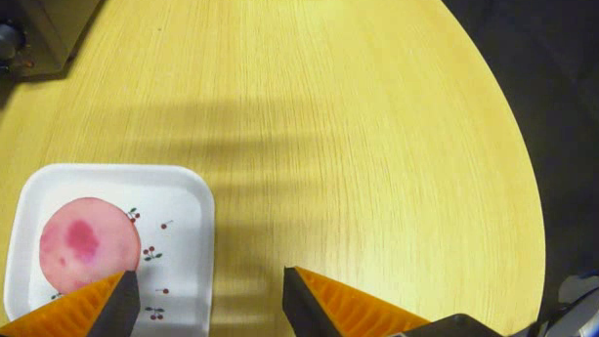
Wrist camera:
**How far off is the surface at (x=86, y=255) from the surface at (x=273, y=150)? Reply in plain English.**
The surface at (x=273, y=150) and the surface at (x=86, y=255) are 15.9 cm apart.

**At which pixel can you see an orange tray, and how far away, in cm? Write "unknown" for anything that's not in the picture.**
unknown

**What's the z-distance of the surface at (x=222, y=318) from the camera? Reply in plain English.**
From the lens, the surface at (x=222, y=318) is about 18.0 cm away.

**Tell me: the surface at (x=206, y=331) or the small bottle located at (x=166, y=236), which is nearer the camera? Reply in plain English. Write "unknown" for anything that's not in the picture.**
unknown

**Locate a plate and estimate the distance from the camera (cm). Write "unknown" for anything that's not in the picture.**
(x=188, y=241), 19.8 cm

